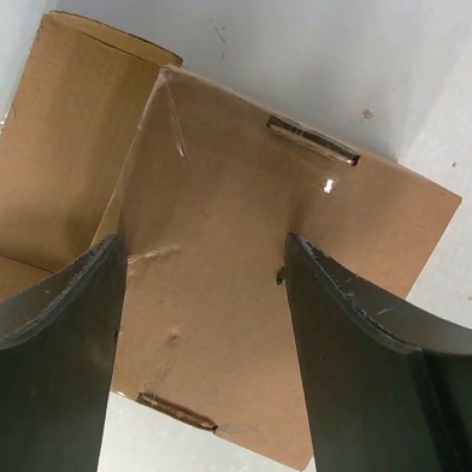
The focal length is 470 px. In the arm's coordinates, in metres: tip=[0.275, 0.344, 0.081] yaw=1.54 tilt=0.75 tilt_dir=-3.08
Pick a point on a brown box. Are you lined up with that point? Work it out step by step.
Brown box: pixel (218, 177)
Spot straight below the gripper: (205, 244)
Gap right in the image: about 0.004 m
Gap up in the image: about 0.022 m
Image right, in the arm's axes = (cos(yaw), sin(yaw)) = (cos(1.54), sin(1.54)) = (0.031, 1.000)
Image up, in the arm's axes = (-sin(yaw), cos(yaw)) = (-1.000, 0.031)
Move = gap right * image right + gap up * image up = 0.004 * (0.031, 1.000) + 0.022 * (-1.000, 0.031) = (-0.022, 0.005) m
Goal = tip + move = (0.275, 0.344) + (-0.022, 0.005) = (0.253, 0.349) m
Distance to move = sqrt((-0.022)^2 + 0.005^2) = 0.023 m
Lined up (within 0.02 m)? 0.023 >= 0.02, so no
